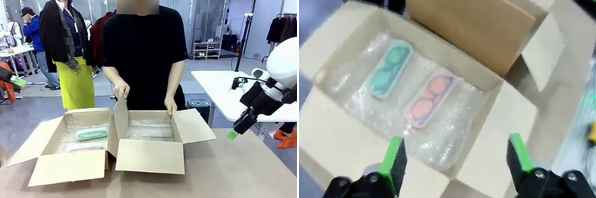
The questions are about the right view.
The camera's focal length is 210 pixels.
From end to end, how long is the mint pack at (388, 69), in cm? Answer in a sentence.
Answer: End to end, the mint pack at (388, 69) spans about 16.1 cm.
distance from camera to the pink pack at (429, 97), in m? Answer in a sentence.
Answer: Measured from the camera, the pink pack at (429, 97) is 0.536 m away.
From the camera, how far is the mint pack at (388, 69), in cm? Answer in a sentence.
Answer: The distance between the lens and the mint pack at (388, 69) is 51.1 cm.
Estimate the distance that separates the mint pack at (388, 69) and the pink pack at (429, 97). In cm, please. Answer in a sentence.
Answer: distance from the mint pack at (388, 69) to the pink pack at (429, 97) is roughly 12.5 cm
